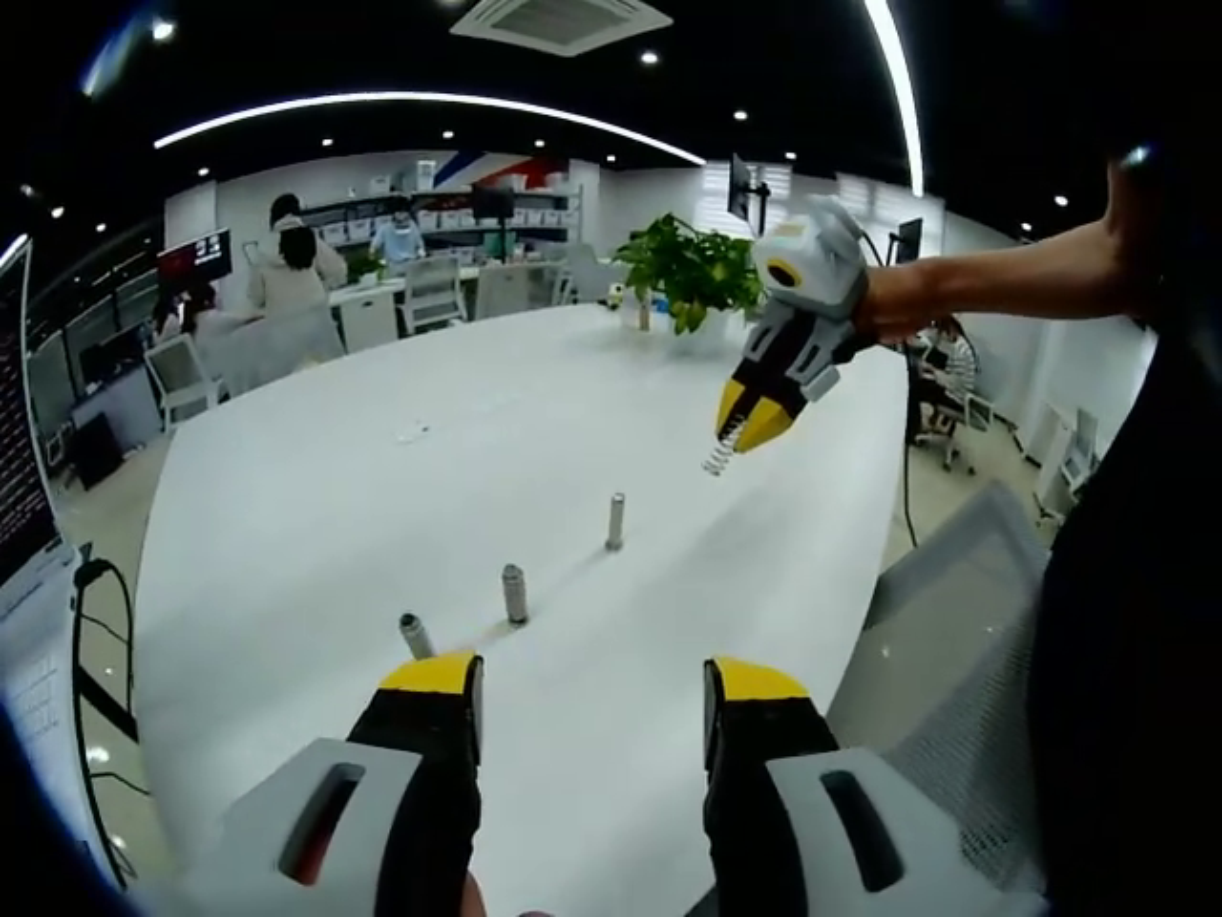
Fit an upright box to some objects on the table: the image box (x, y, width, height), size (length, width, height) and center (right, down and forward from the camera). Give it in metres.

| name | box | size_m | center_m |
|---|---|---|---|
| silver metal cylinder | [502, 564, 27, 63] | [0.015, 0.008, 0.053] | [-0.070, 0.103, 0.277] |

